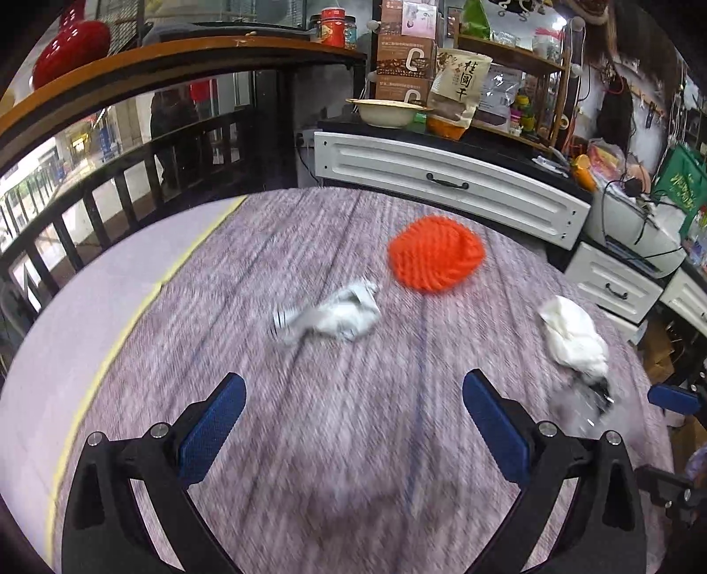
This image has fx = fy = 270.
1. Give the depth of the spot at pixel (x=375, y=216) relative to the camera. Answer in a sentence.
The camera sees the spot at pixel (x=375, y=216) at a depth of 31.7 cm.
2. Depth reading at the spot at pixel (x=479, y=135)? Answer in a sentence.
The spot at pixel (x=479, y=135) has a depth from the camera of 63.9 cm.
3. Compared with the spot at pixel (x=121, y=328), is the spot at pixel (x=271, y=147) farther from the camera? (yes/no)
Yes
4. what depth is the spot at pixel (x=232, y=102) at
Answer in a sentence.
Looking through the camera, the spot at pixel (x=232, y=102) is about 101.5 cm away.
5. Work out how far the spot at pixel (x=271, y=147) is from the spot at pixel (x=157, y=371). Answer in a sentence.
Measured in 3D, the distance from the spot at pixel (x=271, y=147) to the spot at pixel (x=157, y=371) is 123.5 cm.
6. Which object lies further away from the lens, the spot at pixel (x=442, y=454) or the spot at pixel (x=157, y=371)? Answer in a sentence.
Comparing the spot at pixel (x=442, y=454) with the spot at pixel (x=157, y=371), the object at greater depth is the spot at pixel (x=157, y=371).
